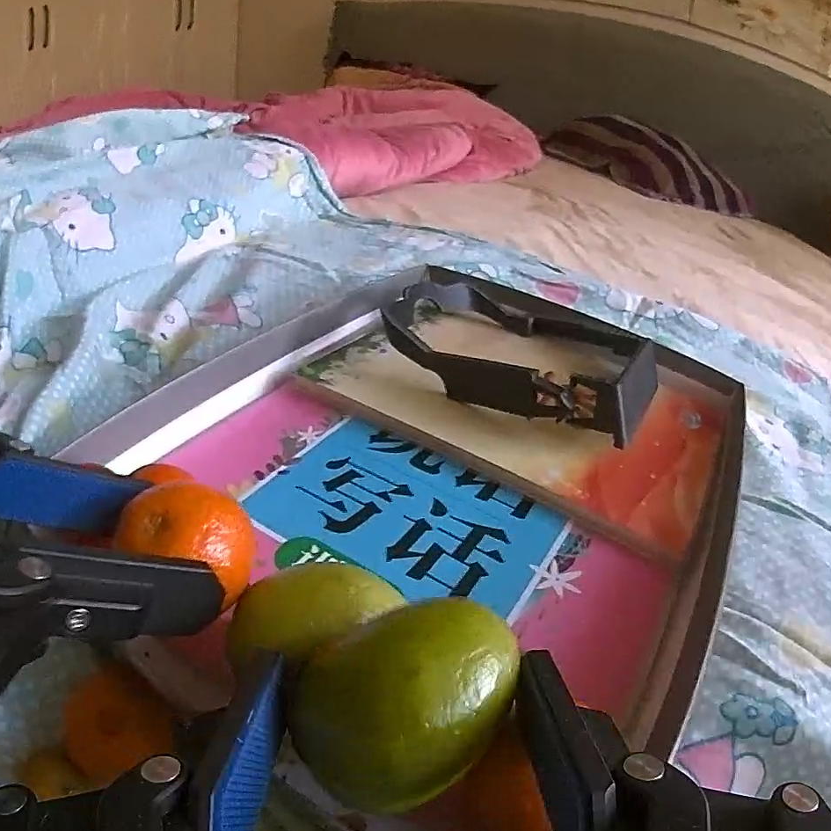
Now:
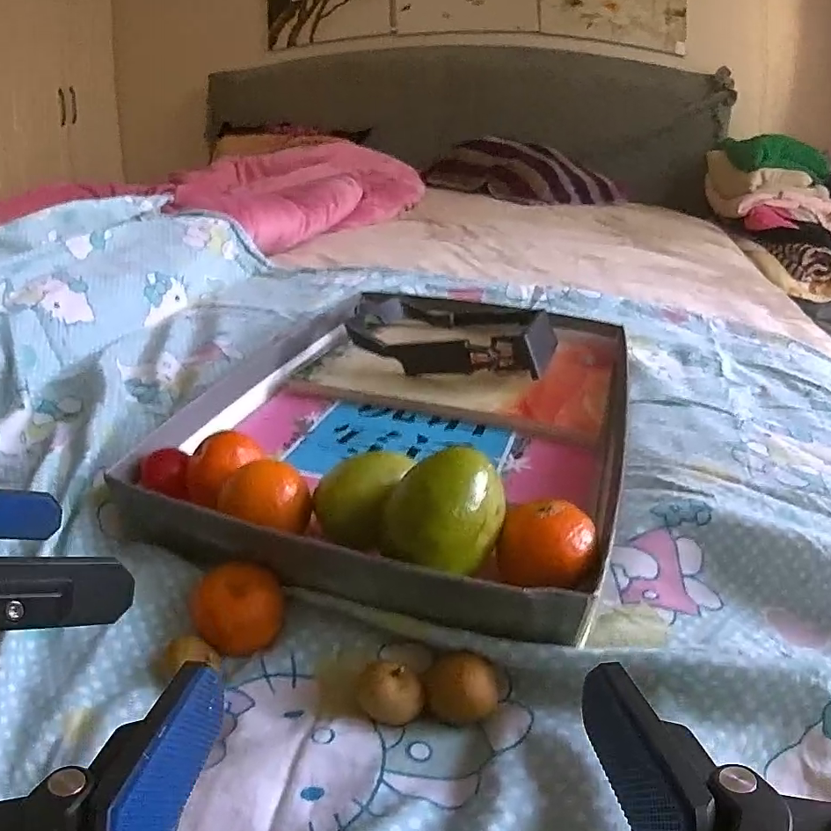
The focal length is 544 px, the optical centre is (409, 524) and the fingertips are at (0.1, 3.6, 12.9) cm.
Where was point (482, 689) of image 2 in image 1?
out of view
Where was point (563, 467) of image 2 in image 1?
[622, 594]
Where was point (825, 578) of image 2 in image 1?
out of view
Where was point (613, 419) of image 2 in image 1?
[708, 528]
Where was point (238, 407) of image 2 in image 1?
[218, 404]
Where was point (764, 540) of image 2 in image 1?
out of view
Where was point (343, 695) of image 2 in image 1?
out of view
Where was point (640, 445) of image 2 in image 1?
[733, 576]
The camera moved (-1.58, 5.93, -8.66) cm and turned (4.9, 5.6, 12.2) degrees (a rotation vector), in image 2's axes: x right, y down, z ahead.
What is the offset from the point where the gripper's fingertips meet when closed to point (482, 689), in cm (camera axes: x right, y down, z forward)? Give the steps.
In image 1: out of view, so can't triangulate
Depth by eye ≈ 17.7 cm
Right of the camera ≈ 2.5 cm
Down from the camera ≈ 5.6 cm
From the fingertips = (right, down, depth) − fingertips = (2.5, 5.6, 17.7) − (0.1, 3.6, 12.9) = (2.4, 2.0, 4.8) cm
If I closed now, would that point be between the fingertips? no
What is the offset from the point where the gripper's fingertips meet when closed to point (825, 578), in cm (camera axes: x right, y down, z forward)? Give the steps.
In image 1: out of view, so can't triangulate
Depth by eye ≈ 20.4 cm
Right of the camera ≈ 20.0 cm
Down from the camera ≈ 2.6 cm
From the fingertips = (right, down, depth) − fingertips = (20.0, 2.6, 20.4) − (0.1, 3.6, 12.9) = (19.9, -1.0, 7.5) cm
If I closed now, would that point be between the fingertips? no
